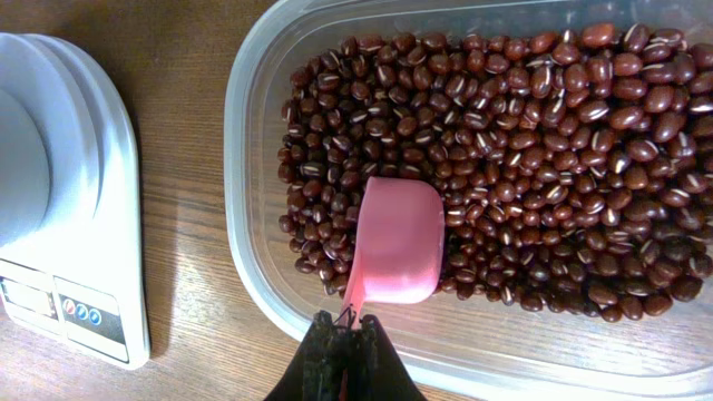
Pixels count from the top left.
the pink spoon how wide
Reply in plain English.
About 0.029 m, judging by the image.

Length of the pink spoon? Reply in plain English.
0.040 m end to end.

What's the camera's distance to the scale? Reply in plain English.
Roughly 0.249 m from the viewpoint.

